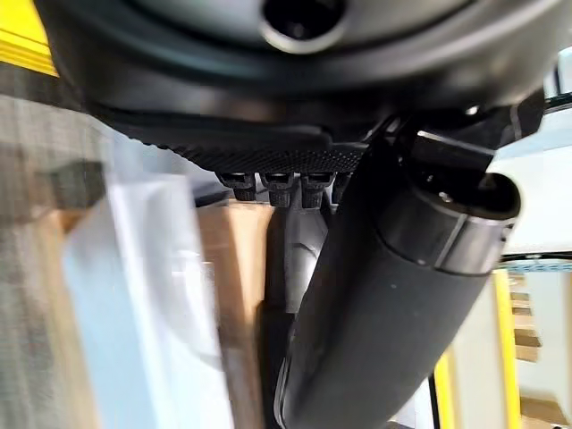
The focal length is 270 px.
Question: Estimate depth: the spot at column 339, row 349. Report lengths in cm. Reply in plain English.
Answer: In camera coordinates, the spot at column 339, row 349 has a depth of 6.6 centimeters.

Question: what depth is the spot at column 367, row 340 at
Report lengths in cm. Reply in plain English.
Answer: The camera sees the spot at column 367, row 340 at a depth of 6.2 centimeters.

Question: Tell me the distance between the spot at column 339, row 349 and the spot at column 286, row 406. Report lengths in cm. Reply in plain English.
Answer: In the real scene, the spot at column 339, row 349 and the spot at column 286, row 406 are separated by 4.1 centimeters, point to point.

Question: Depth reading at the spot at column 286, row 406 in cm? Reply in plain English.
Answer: As far as I can tell, the spot at column 286, row 406 is 9.1 centimeters from the camera.

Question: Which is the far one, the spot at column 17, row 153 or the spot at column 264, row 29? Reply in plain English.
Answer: Between the spot at column 17, row 153 and the spot at column 264, row 29, the more distant from the lens is the spot at column 17, row 153.

